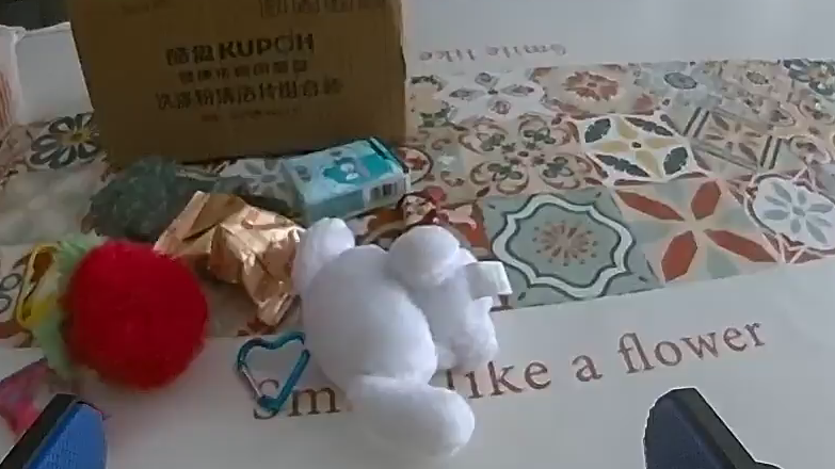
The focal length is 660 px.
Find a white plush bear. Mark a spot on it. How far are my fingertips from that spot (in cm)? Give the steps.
Where the fingertips would meet: pixel (378, 388), depth ≈ 12.9 cm
White plush bear: pixel (390, 318), depth ≈ 28.6 cm
Ahead = object depth − fingertip depth = 28.6 − 12.9 = 15.7 cm
Right of the fingertips ≈ 0.7 cm
Down from the fingertips ≈ 1.2 cm
Straight-line distance = √(ahead² + right² + down²) = √(15.7² + 0.7² + 1.2²) = 15.8 cm
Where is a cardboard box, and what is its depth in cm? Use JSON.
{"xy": [247, 38], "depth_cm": 42.7}
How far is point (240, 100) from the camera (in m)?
0.456
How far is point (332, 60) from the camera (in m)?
0.440
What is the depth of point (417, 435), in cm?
25.9
